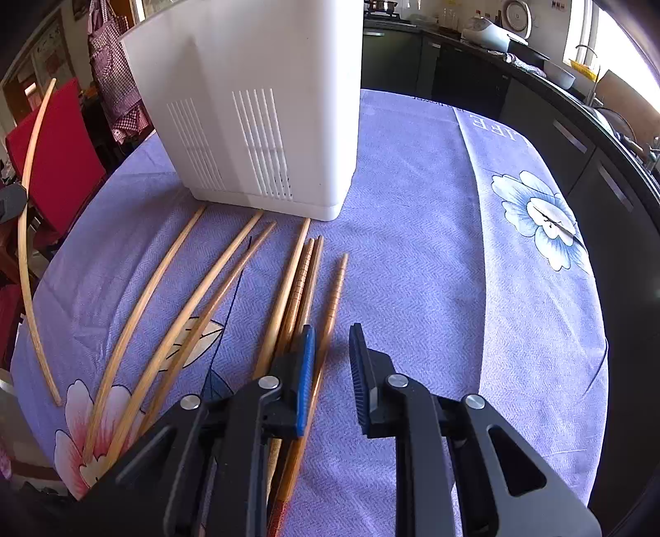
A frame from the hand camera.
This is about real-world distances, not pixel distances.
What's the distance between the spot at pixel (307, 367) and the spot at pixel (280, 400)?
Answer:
roughly 1.8 cm
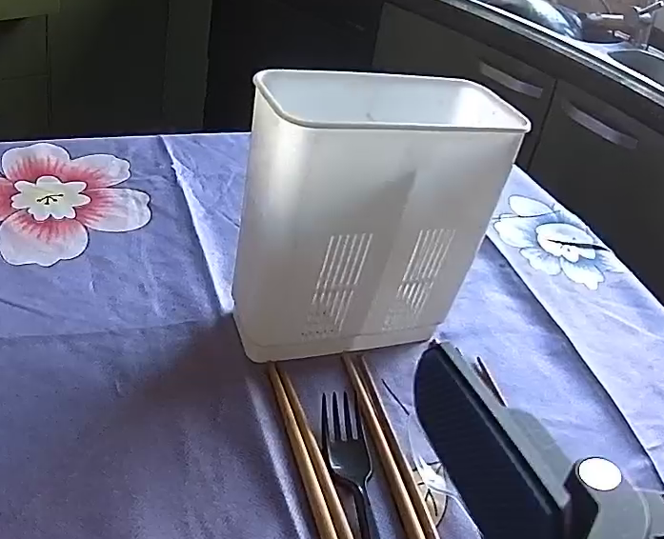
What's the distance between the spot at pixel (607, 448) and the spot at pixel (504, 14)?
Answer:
roughly 84.0 cm
